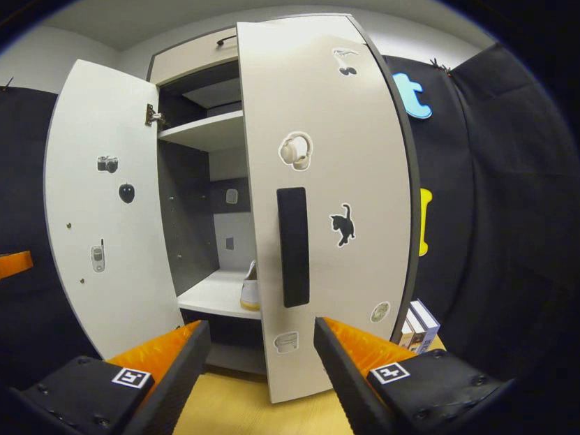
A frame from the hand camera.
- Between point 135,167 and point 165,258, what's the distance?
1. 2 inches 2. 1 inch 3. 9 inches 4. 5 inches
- 3.
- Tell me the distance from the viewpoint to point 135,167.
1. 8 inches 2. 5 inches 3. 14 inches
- 3.
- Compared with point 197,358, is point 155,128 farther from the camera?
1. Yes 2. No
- 1.
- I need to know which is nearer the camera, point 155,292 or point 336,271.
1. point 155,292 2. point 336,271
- 2.
